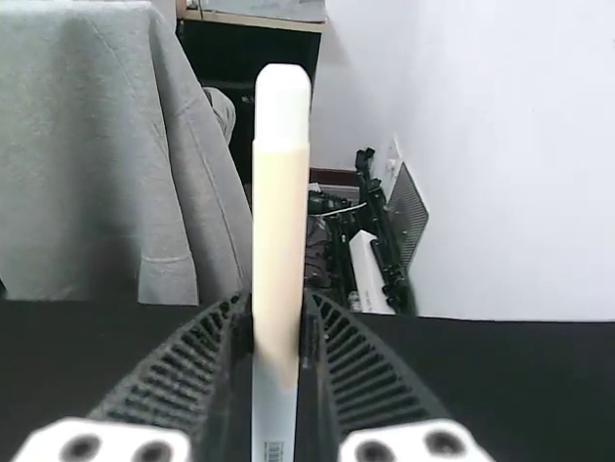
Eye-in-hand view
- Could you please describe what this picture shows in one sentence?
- A gripper with black ribbed fingers holds a pale, upright, stick-like object above a dark surface, with grey fabric, a white wall and a clutter of dark equipment in the background.
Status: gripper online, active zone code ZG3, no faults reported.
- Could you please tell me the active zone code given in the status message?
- The active zone code is ZG3.
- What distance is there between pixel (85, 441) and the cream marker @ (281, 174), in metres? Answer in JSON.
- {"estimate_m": 0.070}
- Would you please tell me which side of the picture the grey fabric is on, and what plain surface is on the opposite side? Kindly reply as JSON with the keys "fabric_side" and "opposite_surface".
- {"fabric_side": "left", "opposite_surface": "white wall"}
